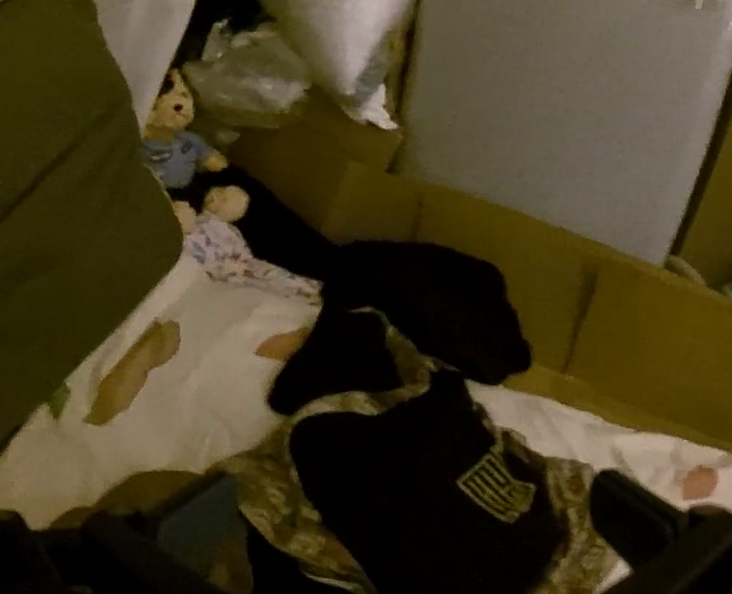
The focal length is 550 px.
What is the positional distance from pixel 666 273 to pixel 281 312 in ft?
1.726

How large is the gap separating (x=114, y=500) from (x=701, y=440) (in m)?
0.783

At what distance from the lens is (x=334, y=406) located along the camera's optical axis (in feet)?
1.870

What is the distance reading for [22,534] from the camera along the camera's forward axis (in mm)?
78

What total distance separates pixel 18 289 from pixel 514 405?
2.033ft

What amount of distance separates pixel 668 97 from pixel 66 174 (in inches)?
28.90

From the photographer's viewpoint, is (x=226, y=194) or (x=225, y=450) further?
(x=226, y=194)

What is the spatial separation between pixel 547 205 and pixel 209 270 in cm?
49.6

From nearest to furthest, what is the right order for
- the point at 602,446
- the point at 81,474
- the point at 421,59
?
1. the point at 81,474
2. the point at 602,446
3. the point at 421,59

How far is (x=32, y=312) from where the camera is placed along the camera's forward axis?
51.6 cm

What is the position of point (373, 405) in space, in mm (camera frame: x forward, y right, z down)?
(585, 7, 118)

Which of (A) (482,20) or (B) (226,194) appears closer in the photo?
(A) (482,20)

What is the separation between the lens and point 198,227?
2.556 feet

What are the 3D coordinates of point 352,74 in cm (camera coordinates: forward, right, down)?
(71.1, -2.3, -30.9)

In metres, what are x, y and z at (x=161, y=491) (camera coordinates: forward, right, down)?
(0.492, -0.207, 0.189)

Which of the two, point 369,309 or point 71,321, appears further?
point 369,309

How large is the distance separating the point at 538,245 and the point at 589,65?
26.7 cm

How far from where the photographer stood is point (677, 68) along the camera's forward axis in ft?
1.896

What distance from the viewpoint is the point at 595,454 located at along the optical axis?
630 millimetres

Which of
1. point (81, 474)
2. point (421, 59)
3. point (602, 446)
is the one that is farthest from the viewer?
point (421, 59)

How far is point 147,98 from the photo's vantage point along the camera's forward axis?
68.0 centimetres

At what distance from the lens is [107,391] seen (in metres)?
0.596

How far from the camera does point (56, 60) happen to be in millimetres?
500
